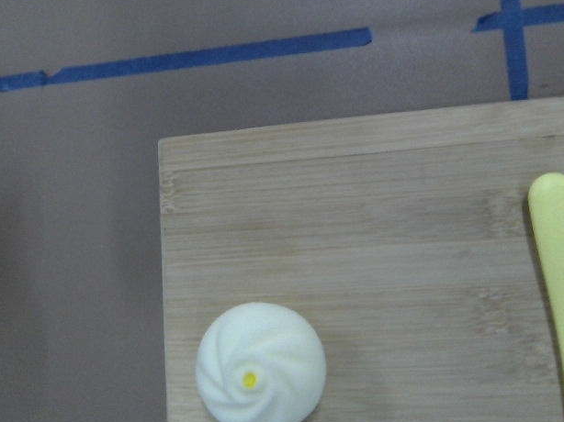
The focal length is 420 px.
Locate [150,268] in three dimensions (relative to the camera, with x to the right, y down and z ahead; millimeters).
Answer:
(-74, 32, 239)

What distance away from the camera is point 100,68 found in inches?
9.99

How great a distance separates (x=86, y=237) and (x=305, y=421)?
158 mm

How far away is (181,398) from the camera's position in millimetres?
222

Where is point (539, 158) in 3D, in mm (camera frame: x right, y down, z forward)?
(123, -25, 203)

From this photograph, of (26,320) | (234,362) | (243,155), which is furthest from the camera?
(26,320)

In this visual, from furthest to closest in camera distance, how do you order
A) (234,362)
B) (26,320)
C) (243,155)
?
(26,320), (243,155), (234,362)

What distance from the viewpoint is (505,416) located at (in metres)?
0.198

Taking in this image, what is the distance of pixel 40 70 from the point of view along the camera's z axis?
260mm

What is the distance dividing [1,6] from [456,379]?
0.343 m

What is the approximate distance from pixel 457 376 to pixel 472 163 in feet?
0.338

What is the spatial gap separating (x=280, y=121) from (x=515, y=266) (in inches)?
5.46

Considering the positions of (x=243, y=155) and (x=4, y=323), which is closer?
(x=243, y=155)

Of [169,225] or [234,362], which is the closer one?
[234,362]

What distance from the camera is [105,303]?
0.242 meters

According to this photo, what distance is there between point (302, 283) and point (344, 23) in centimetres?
14.3

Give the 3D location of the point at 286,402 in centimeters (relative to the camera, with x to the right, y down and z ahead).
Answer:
(0.2, 8.3, 18.4)

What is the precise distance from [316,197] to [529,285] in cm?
10.9

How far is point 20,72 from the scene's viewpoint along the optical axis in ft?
0.859

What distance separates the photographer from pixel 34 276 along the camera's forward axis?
0.821ft

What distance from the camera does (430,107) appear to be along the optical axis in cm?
22.2

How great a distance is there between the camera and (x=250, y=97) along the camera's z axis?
238mm

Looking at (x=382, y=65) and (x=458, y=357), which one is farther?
(x=382, y=65)
